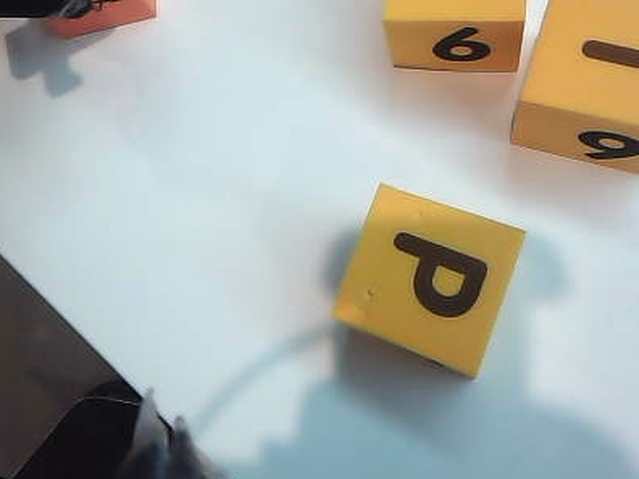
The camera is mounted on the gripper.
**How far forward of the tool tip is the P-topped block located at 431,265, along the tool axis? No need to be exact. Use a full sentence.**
The remaining forward travel before the fingers are even with the P-topped block located at 431,265 is 131 mm.

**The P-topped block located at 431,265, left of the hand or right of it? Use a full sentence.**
Measured against the claw, the P-topped block located at 431,265 lies right.

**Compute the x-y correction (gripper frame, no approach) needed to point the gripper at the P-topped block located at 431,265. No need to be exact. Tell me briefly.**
Shift 72 mm to the right and 77 mm down.

